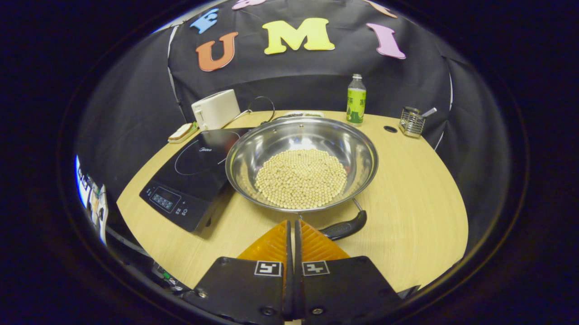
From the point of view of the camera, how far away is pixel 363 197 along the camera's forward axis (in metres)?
0.240

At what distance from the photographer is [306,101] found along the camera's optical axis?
69.4 cm

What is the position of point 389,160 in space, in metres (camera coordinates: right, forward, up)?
(0.249, 0.309, 0.014)

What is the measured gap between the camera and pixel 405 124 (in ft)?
1.290

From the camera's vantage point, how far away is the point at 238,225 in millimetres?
218

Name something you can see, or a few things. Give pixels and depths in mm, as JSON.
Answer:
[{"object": "pale wood table", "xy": [406, 190], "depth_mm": 231}, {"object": "pot", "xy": [301, 163], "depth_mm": 310}]

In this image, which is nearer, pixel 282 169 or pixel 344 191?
pixel 344 191

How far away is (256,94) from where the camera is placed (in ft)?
2.317

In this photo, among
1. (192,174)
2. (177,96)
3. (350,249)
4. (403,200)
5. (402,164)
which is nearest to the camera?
(350,249)

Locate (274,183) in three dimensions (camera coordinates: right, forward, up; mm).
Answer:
(-31, 273, -38)

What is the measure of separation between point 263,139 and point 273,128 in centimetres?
4.0

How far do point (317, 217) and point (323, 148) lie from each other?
0.601 feet

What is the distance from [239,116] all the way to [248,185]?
546mm

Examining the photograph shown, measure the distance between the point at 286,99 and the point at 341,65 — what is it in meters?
0.367

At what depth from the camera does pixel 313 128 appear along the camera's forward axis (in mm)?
343

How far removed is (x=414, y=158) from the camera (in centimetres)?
30.1

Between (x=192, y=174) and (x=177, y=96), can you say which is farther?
(x=177, y=96)

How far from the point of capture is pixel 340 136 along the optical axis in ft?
1.005
